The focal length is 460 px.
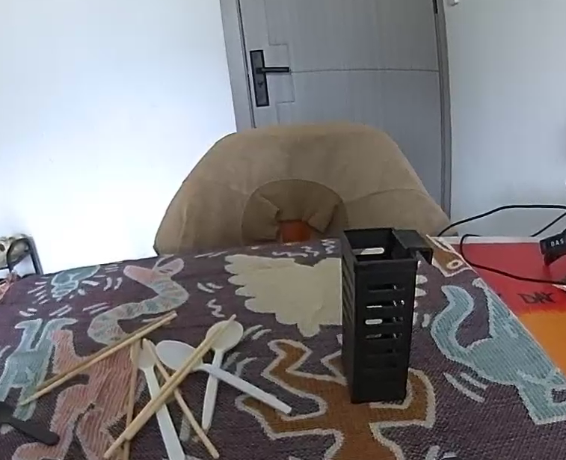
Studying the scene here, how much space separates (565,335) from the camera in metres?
0.425

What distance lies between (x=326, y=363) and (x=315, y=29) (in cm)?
162.7

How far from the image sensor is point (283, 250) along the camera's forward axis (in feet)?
2.275

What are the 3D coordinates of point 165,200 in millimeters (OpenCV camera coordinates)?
(-497, -135, 1940)

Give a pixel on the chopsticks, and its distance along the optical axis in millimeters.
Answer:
(159, 390), 364 millimeters

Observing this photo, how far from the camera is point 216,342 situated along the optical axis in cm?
43.7

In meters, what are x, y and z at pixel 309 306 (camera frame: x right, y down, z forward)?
(0.030, 0.085, 0.515)

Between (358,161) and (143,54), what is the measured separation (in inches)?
50.11

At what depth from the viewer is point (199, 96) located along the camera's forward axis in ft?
5.927

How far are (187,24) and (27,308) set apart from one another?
147.5cm

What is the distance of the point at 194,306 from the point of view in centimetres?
54.0

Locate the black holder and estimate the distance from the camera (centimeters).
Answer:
(381, 316), 32.6 centimeters

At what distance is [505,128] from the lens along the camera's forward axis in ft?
4.489

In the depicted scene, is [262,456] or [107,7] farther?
[107,7]

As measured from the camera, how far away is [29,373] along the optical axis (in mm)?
418

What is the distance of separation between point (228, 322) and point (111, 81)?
1621 mm

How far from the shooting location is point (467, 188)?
1.747 meters

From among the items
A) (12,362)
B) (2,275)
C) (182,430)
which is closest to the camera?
(182,430)

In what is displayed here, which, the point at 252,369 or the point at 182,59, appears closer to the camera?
the point at 252,369
